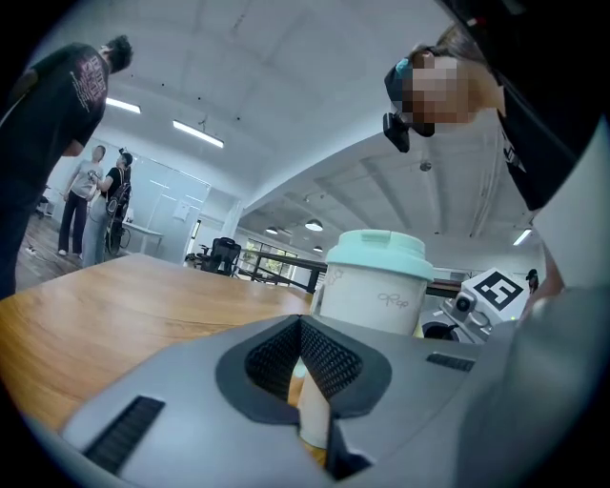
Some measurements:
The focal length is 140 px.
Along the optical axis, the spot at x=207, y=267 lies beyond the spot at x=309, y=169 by 1.4 feet.
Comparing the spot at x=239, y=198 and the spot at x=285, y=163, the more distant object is the spot at x=239, y=198.
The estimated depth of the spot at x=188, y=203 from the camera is 10.1 feet.
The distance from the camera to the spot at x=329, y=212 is 20.7 feet.
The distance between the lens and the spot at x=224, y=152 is 11.4 feet.
